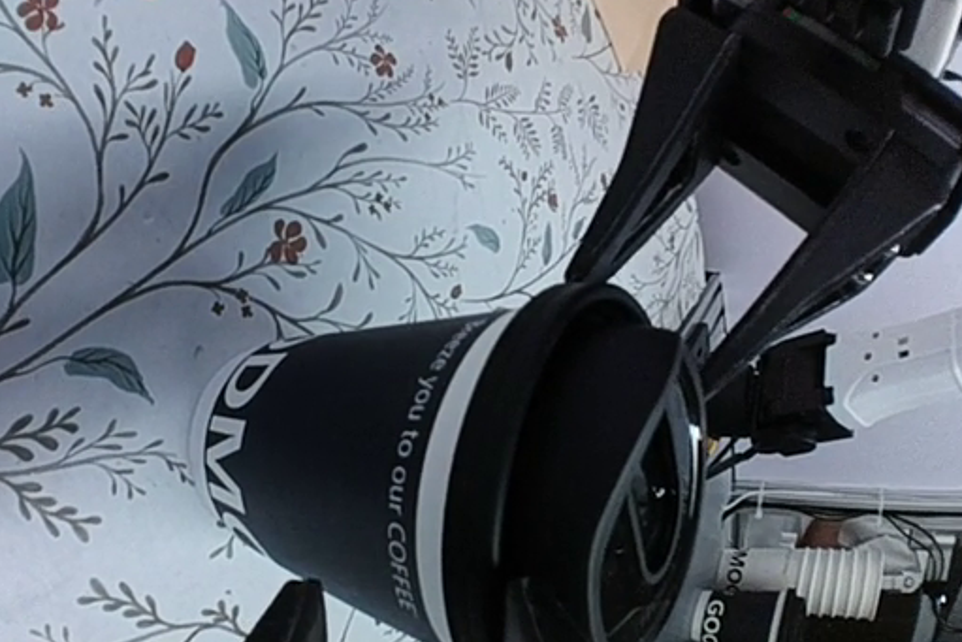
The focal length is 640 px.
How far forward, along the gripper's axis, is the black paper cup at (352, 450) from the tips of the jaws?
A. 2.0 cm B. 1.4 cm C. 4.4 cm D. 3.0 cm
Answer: D
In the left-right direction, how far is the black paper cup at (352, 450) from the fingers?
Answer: Left 1.2 cm
